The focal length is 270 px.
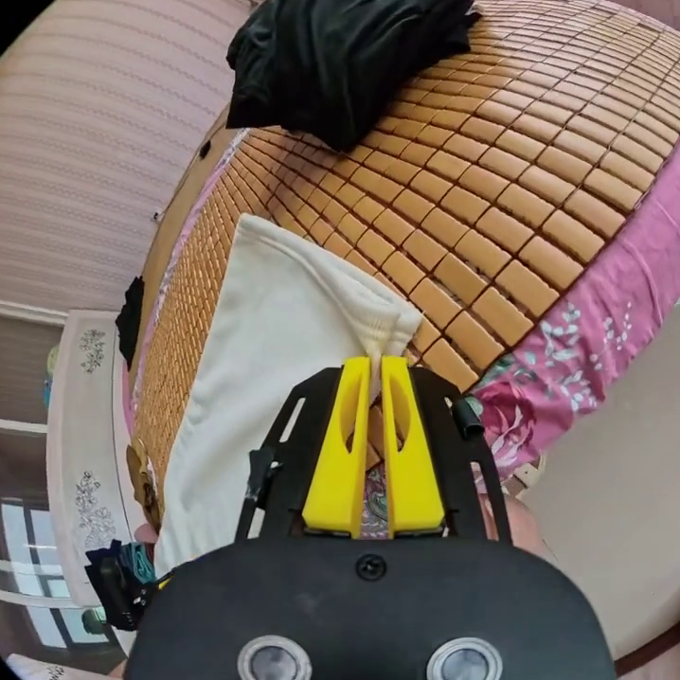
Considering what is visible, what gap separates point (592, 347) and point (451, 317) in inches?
4.00

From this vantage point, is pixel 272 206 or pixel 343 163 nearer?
pixel 343 163

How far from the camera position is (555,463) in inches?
19.06

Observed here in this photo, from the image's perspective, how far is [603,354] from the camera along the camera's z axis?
0.117 meters

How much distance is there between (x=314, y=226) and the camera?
309 mm

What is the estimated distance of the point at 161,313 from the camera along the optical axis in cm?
89.1

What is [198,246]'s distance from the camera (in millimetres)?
668

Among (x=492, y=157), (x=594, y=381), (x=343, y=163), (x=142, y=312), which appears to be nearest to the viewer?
(x=594, y=381)

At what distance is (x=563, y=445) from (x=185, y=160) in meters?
2.375

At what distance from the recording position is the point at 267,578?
0.040 meters

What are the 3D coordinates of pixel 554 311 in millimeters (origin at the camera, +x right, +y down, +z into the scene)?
(135, -21, 133)

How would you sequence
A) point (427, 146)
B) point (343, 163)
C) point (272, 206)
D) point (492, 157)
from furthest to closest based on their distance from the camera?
point (272, 206) > point (343, 163) > point (427, 146) > point (492, 157)

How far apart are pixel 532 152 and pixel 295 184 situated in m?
0.323

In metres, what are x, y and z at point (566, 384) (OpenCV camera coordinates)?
(0.149, 0.027, 0.133)

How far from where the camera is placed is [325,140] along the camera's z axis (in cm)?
29.5

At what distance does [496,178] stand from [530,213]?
45 mm

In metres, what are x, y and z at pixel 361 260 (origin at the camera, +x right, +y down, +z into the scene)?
(0.019, -0.076, 0.249)

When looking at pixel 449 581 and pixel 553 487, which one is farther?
pixel 553 487

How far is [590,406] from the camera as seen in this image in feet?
0.430

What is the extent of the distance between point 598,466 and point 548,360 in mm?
643

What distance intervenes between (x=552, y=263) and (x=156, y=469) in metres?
1.130

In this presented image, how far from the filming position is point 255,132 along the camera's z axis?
0.604 meters
